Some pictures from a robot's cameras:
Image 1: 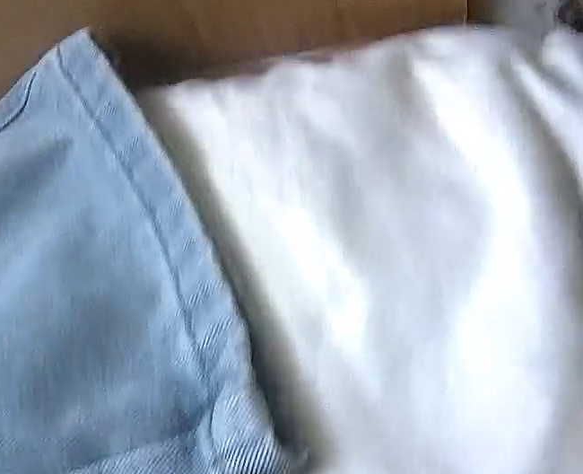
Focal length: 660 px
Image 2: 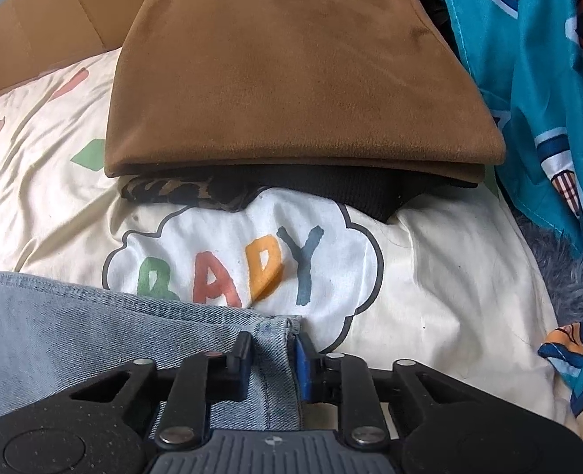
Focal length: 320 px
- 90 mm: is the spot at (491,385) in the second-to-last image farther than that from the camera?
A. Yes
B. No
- A
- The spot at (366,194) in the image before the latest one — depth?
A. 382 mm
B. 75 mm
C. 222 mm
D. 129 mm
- C
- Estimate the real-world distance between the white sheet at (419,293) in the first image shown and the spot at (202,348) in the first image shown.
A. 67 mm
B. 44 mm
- A
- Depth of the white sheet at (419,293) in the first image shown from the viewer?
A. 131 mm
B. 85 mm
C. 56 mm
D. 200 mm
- D
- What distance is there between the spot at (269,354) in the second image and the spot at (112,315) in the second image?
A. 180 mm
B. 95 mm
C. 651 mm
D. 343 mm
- B
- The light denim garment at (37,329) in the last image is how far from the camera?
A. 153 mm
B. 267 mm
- A
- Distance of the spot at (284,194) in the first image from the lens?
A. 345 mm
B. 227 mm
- B
